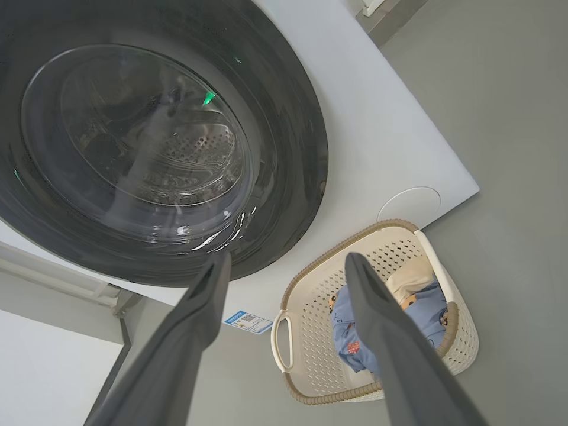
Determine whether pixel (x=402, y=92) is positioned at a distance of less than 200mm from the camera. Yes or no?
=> no
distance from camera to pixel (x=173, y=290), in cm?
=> 55.0cm
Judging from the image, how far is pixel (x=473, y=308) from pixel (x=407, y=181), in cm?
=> 19.5cm
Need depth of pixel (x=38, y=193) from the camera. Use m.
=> 0.388m
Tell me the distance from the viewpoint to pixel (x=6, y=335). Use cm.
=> 114.0cm
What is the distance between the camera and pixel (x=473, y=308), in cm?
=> 39.9cm
